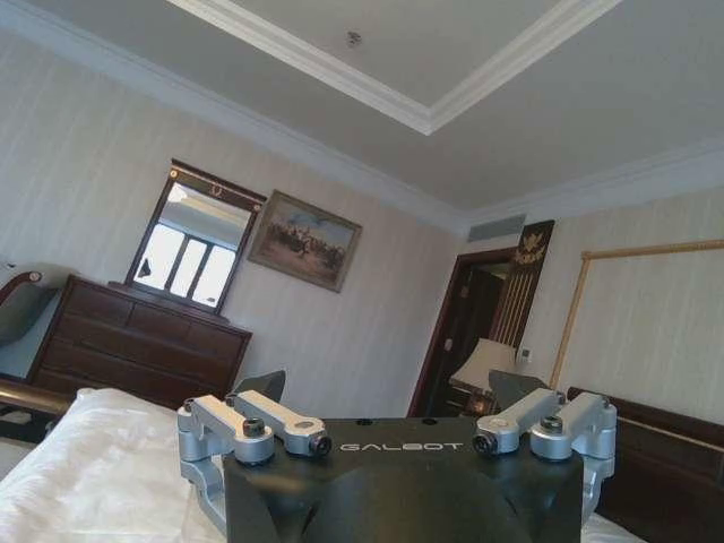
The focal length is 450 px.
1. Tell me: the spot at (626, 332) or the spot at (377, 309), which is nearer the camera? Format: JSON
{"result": "spot at (626, 332)"}
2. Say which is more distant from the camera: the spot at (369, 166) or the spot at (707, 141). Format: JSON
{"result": "spot at (369, 166)"}
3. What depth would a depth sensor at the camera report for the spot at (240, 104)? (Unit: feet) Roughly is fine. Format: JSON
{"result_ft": 11}
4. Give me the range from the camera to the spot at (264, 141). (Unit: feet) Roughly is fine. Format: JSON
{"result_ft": 12}
